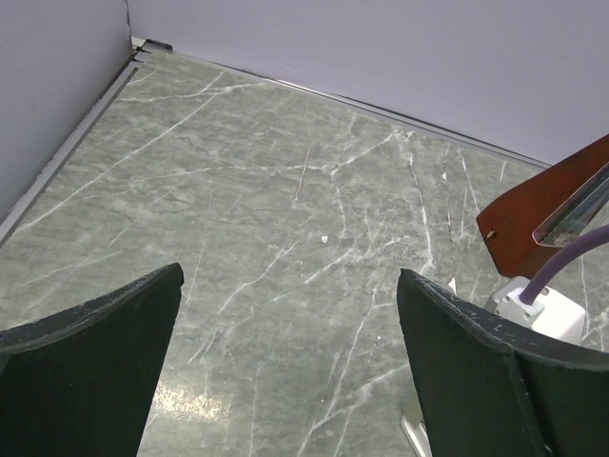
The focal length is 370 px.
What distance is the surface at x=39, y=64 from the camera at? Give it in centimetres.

Depth: 41.8 cm.

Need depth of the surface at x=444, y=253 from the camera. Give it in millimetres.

506 mm, roughly.

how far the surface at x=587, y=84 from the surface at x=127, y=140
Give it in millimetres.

Around 687 mm.

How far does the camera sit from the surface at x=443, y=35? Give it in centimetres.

The depth is 55.2 cm.

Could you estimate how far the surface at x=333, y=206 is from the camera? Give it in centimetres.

It's roughly 50.5 cm from the lens.

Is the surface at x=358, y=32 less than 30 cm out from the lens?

No.

